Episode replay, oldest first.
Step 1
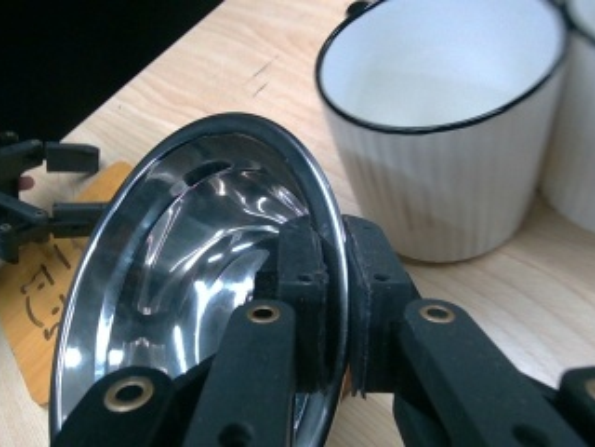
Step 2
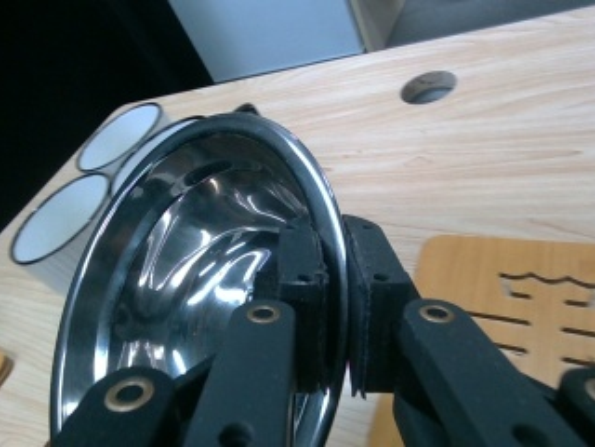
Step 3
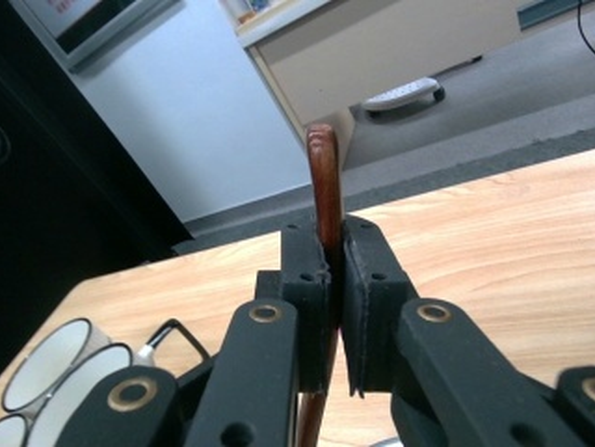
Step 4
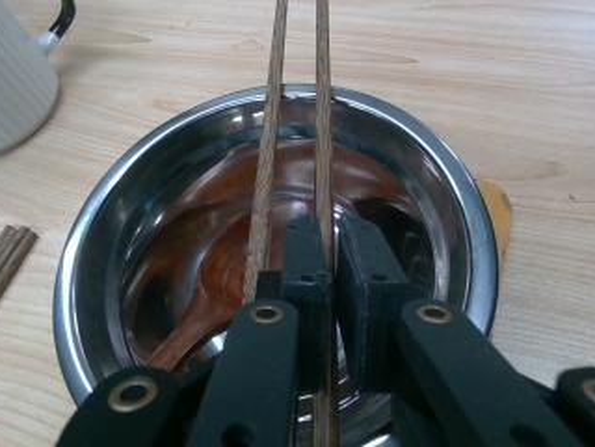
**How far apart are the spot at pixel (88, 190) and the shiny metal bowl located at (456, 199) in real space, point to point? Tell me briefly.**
roughly 7.2 inches

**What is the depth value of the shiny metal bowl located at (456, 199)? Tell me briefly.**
Around 4.9 inches.

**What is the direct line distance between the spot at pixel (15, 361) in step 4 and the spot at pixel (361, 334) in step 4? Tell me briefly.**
6.6 inches

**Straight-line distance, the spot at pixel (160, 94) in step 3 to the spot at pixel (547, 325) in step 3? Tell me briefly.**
~63.5 inches

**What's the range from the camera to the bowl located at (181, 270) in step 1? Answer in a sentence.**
I'd say 7.2 inches.

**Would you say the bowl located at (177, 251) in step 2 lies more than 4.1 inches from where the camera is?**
yes

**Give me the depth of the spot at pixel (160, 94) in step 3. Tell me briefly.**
Roughly 62.5 inches from the viewpoint.

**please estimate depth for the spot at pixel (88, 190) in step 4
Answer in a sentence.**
It's roughly 8.4 inches from the lens.

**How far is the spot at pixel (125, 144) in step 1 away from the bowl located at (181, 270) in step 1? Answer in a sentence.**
It's about 8.8 inches.

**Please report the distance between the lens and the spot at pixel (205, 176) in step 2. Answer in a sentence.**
It's 7.2 inches away.

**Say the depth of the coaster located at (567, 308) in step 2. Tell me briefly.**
About 7.9 inches.

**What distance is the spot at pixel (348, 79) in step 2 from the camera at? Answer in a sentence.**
The camera is 17.2 inches from the spot at pixel (348, 79) in step 2.

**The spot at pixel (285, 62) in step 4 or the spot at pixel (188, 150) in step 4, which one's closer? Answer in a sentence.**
I'd say the spot at pixel (188, 150) in step 4.

